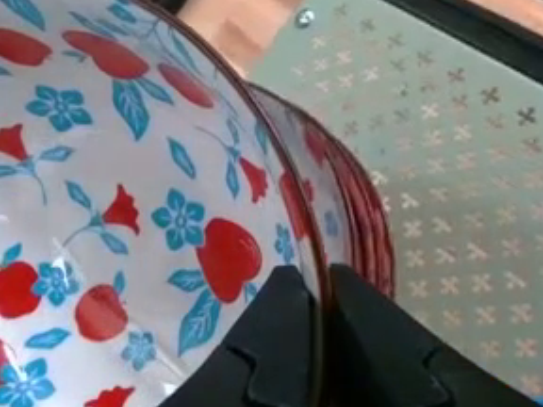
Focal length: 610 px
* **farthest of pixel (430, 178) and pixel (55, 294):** pixel (430, 178)
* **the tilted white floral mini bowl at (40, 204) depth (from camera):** 0.154 metres
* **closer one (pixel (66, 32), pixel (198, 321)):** pixel (66, 32)
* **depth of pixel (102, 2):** 0.112 metres
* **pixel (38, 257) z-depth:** 0.156 metres
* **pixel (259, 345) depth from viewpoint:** 0.073 metres
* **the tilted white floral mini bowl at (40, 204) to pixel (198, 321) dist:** 0.050 metres
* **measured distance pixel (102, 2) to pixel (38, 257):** 0.073 metres
